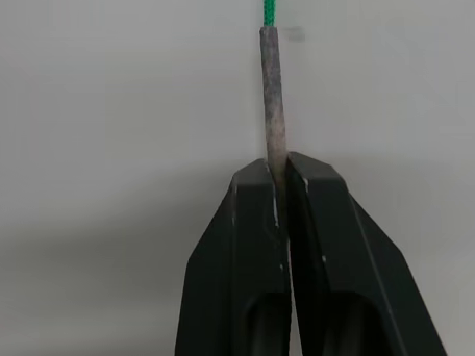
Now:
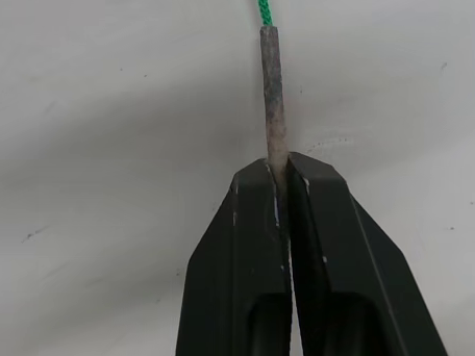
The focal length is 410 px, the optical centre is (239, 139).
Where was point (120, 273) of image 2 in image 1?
out of view
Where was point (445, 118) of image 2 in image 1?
out of view
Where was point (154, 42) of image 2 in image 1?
out of view
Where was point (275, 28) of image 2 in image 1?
moved
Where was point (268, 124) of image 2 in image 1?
moved
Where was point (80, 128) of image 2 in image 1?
out of view
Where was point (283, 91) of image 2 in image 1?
moved
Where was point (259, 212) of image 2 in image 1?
on the gripper
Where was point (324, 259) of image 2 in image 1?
on the gripper
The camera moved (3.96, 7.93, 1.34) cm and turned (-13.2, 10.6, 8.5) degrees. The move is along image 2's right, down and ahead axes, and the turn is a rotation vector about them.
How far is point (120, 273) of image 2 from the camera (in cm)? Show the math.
Same point in image 1: out of view, so can't triangulate
Depth by eye: about 10.4 cm
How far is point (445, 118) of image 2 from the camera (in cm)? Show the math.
Same point in image 1: out of view, so can't triangulate
Depth by eye: about 12.2 cm
